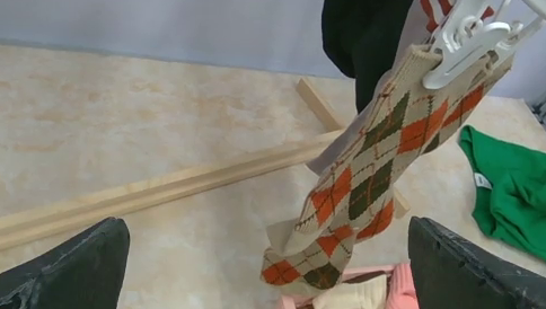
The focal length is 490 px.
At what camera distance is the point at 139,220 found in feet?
1.834

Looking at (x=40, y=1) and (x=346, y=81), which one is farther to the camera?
(x=346, y=81)

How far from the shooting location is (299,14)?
772mm

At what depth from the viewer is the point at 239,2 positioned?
734mm

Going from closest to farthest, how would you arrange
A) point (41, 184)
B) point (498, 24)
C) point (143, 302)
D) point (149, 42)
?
point (498, 24)
point (143, 302)
point (41, 184)
point (149, 42)

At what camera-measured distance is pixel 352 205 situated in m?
0.345

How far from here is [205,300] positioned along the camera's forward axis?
52.1 cm

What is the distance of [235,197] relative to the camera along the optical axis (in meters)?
0.623

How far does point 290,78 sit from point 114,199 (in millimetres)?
397

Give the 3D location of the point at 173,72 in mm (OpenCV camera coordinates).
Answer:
(-152, -124, 742)

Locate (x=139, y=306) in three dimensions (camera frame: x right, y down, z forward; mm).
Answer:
(-138, 156, 495)

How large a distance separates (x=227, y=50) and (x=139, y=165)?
0.900 feet

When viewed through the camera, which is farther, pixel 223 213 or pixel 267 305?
pixel 223 213

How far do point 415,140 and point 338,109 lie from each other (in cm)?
50.7

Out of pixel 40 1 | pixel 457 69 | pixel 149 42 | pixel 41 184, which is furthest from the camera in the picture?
pixel 149 42

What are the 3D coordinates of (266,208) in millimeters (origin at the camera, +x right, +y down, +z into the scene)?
(-8, 69, 628)

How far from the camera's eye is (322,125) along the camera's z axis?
76.8 cm

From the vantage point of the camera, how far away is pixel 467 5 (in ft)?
0.802

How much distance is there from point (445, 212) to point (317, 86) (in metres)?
0.291

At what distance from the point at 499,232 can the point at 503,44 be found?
1.640ft

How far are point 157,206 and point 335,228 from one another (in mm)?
280

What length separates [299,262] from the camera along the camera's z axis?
1.344 feet

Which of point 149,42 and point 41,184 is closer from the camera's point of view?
point 41,184
